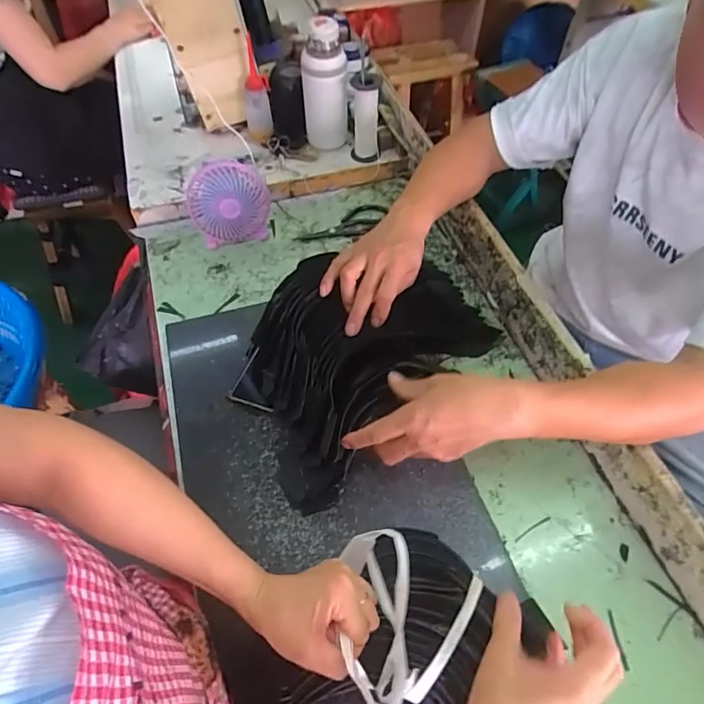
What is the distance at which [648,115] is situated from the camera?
2.078ft

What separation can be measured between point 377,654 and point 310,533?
6.46 inches

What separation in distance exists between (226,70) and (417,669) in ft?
3.19

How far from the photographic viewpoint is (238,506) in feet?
1.82

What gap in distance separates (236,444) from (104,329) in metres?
0.44

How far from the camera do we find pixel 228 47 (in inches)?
33.67

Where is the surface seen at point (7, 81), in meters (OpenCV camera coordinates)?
(-0.823, -0.644, 1.161)

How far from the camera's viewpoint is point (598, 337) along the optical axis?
2.709 ft

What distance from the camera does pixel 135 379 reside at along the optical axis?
2.993 feet

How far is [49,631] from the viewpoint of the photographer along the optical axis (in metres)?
0.20

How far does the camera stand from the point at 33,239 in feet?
6.63

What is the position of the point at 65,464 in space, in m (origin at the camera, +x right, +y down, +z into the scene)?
(-0.211, 0.084, 0.348)

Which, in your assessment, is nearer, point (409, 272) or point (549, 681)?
point (549, 681)

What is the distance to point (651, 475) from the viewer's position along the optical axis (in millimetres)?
515

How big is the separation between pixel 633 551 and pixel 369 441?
0.35 meters

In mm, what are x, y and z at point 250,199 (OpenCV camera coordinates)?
(-176, -263, 832)

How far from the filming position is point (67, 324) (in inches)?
72.06

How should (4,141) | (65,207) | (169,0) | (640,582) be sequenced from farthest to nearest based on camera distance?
(65,207) > (4,141) > (169,0) > (640,582)

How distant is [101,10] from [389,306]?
1414 mm

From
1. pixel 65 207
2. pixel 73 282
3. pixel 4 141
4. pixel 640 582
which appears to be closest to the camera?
pixel 640 582

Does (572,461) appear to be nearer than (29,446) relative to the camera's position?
No

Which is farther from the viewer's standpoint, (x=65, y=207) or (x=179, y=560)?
(x=65, y=207)

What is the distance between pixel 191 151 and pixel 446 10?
5.243 ft
